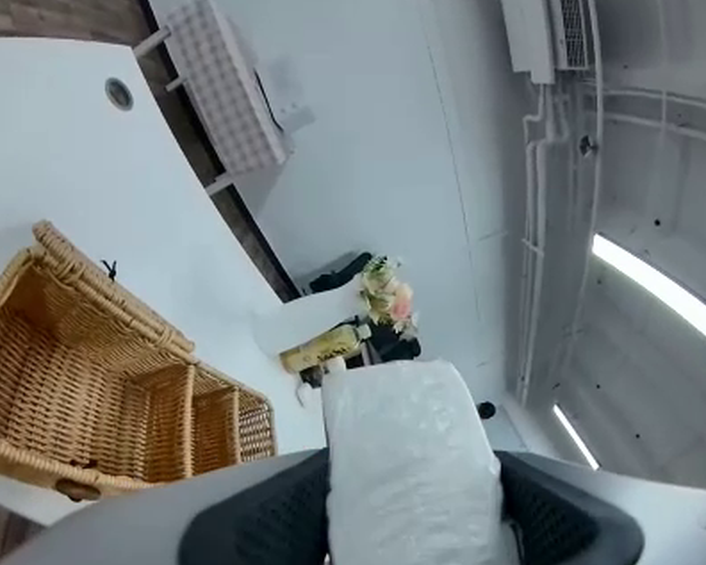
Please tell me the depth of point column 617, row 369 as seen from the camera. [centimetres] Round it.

About 242 cm.

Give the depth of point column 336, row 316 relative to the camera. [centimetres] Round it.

55 cm from the camera.

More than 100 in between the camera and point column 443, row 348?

Yes

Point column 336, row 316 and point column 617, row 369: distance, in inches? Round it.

Close to 165 in.

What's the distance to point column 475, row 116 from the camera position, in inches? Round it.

Maybe 89 in.

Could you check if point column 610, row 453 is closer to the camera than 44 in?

No

